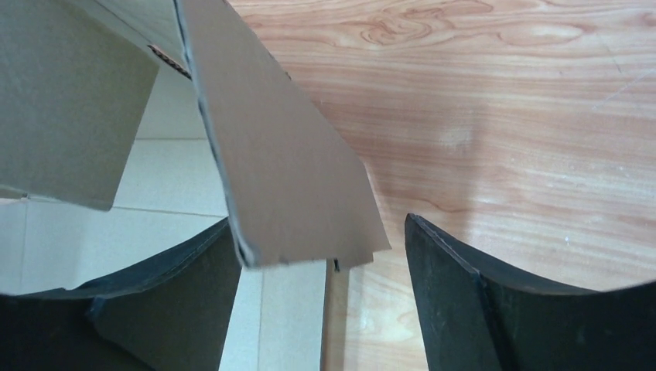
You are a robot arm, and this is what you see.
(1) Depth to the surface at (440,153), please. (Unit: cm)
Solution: 20.8 cm
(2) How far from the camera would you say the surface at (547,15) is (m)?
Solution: 0.195 m
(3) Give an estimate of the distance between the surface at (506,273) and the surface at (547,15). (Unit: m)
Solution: 0.189 m
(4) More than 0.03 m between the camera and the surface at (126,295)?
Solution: yep
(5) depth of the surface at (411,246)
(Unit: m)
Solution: 0.135 m
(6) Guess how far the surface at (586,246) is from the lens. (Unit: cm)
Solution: 18.2 cm
